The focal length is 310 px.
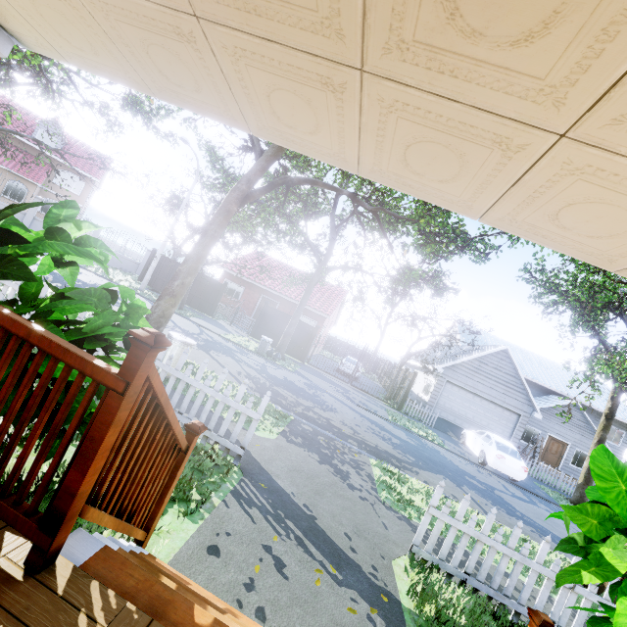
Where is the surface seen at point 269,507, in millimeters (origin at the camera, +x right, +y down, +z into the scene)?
(-568, 2535, 4086)

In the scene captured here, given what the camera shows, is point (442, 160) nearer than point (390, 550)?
Yes

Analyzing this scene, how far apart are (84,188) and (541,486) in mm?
42651

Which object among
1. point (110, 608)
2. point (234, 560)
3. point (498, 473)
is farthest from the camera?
point (498, 473)

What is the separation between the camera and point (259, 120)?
2461mm

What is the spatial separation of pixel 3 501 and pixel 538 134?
3036mm

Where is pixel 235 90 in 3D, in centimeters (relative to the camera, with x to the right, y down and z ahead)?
(-55, -158, 222)

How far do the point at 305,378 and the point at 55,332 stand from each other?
1417cm

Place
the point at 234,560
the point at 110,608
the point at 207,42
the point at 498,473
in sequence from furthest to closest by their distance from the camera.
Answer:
the point at 498,473 → the point at 234,560 → the point at 207,42 → the point at 110,608

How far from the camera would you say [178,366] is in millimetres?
5070

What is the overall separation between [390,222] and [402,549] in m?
16.4

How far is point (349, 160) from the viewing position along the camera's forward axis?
2414 millimetres

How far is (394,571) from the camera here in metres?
4.03

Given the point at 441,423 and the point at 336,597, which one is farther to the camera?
the point at 441,423

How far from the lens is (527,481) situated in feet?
52.7

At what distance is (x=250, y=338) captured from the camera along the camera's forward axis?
20.5 m

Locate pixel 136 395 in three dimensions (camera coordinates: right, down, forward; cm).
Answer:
(-85, 39, 151)

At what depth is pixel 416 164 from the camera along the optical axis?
2096mm

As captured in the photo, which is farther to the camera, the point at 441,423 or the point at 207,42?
the point at 441,423

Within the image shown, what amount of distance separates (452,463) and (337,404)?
502 centimetres

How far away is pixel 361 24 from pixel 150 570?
3062 millimetres

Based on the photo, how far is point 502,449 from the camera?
15.9 meters

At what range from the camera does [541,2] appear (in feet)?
3.37
